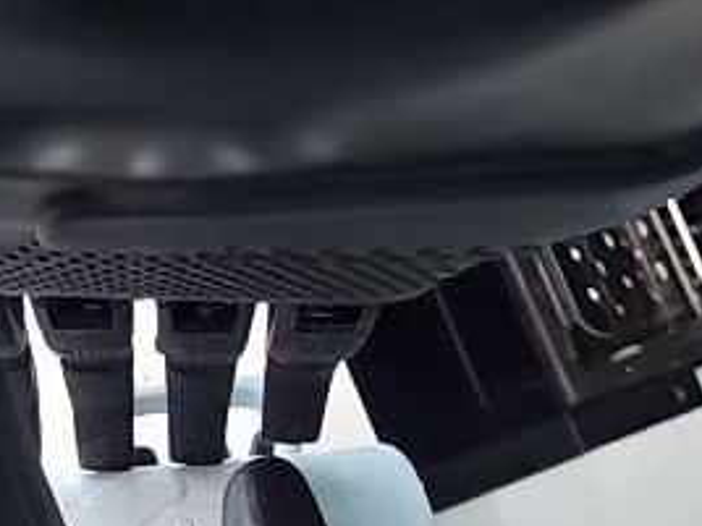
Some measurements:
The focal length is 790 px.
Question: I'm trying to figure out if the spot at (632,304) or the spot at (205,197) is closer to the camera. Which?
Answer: The spot at (205,197)

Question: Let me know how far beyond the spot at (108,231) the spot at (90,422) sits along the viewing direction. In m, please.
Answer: Approx. 0.082 metres

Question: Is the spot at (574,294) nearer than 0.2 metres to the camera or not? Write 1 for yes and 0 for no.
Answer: 0

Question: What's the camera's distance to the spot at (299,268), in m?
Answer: Approx. 0.087 metres

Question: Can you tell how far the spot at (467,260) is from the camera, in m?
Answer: Approx. 0.086 metres

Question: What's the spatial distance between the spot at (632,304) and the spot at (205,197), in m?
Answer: Approx. 0.436 metres

